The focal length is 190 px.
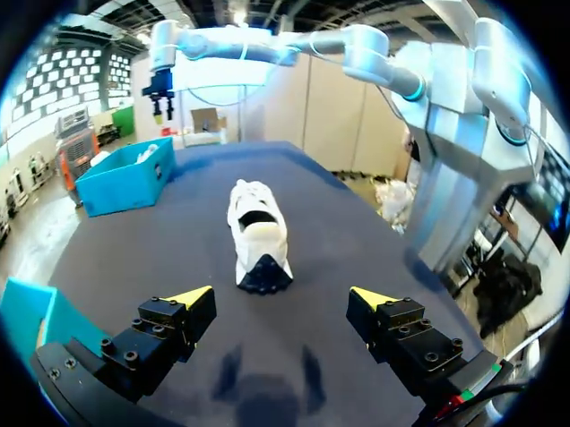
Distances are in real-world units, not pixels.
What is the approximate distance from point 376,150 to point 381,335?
298.7 cm

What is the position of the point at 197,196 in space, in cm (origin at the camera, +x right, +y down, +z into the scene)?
(-26.1, -5.2, 52.5)

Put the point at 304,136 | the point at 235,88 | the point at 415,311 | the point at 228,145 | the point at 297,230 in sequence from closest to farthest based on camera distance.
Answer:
the point at 415,311 → the point at 297,230 → the point at 228,145 → the point at 235,88 → the point at 304,136

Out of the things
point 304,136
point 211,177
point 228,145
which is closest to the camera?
point 211,177

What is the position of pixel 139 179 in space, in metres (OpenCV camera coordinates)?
(-0.401, -0.097, 0.405)

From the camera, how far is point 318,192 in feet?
1.955

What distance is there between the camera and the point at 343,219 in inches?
18.74

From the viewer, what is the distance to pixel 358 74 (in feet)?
1.273

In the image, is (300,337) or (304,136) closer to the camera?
(300,337)

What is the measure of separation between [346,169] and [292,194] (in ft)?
7.561

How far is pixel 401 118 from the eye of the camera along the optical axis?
23.03 inches

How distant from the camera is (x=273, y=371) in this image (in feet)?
0.590

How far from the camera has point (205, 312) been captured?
0.096 m

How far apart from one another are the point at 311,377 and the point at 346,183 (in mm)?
2527

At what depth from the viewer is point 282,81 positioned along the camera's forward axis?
5.895 ft

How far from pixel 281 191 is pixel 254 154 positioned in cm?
39.3

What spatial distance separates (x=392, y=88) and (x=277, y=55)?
46.1 cm

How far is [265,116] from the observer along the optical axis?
2020mm

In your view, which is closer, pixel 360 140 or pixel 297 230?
pixel 297 230

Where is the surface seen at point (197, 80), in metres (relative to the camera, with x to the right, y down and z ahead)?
(-0.777, -1.209, 1.259)

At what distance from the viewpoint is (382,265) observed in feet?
1.148

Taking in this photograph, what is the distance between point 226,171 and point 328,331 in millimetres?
637

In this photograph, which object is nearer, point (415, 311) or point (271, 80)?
point (415, 311)
